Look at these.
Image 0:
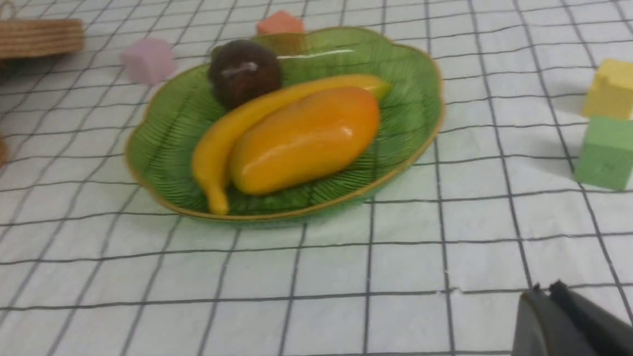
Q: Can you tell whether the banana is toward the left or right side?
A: Left
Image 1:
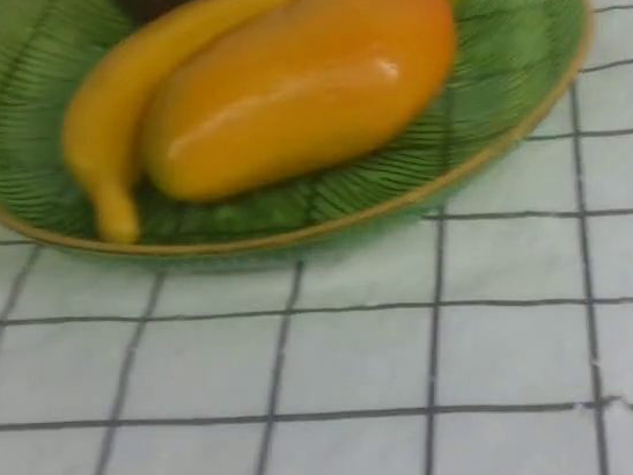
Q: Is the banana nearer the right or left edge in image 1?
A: Left
